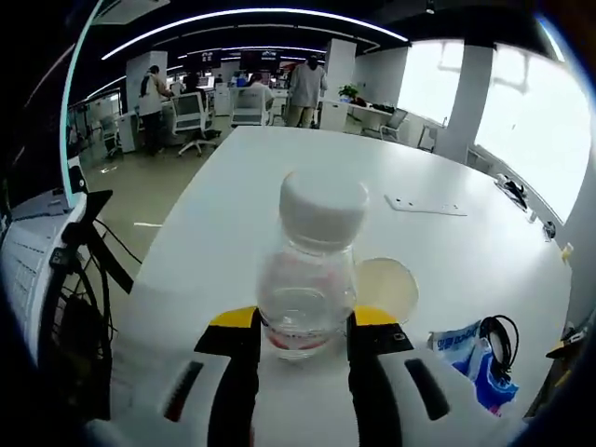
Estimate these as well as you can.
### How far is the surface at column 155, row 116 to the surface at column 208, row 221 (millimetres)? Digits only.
2798

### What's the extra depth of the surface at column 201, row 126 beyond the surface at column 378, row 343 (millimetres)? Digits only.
2005

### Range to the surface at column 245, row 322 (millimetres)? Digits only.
89

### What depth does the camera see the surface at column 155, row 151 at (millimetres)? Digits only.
2314

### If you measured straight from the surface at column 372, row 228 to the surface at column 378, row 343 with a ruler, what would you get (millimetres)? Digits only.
280

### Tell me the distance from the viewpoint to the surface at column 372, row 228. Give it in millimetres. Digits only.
331

